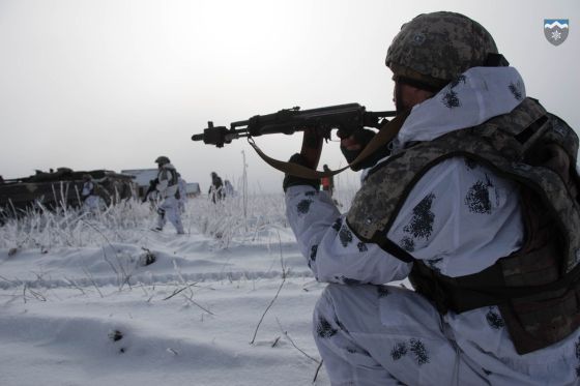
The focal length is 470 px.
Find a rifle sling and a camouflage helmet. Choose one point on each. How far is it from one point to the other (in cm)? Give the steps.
Rifle sling: pixel (364, 154), depth: about 121.4 cm
Camouflage helmet: pixel (438, 48), depth: about 111.6 cm
Offset in the image plane: about 29.5 cm
Depth offset = 121.4 - 111.6 = 9.8 cm
Distance = sqrt(offset in the image plane^2 + depth offset^2) = sqrt(29.5^2 + 9.8^2) = 31.1 cm
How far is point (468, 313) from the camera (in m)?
1.031
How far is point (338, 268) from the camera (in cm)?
111.1
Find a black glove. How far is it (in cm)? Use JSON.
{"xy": [364, 142], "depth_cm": 144.6}
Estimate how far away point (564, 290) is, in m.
1.006
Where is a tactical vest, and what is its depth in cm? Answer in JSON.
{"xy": [544, 210], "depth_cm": 97.4}
